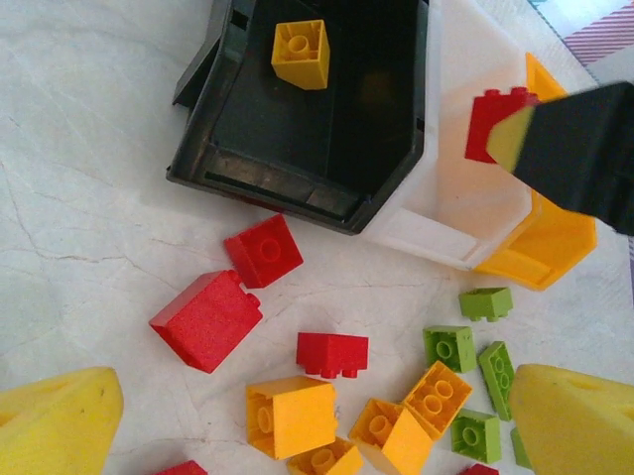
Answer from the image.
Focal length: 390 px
The spot at (333,59) sits deeper in the scene than the spot at (313,429), by 0.087 m.
The orange bin at (546,249) sits deeper in the scene than the spot at (362,365), by 0.144 m.
The spot at (316,108) sits deeper in the scene than the spot at (597,409), by 0.207 m.
The spot at (56,306) lies at roughly 0.171 m from the camera.
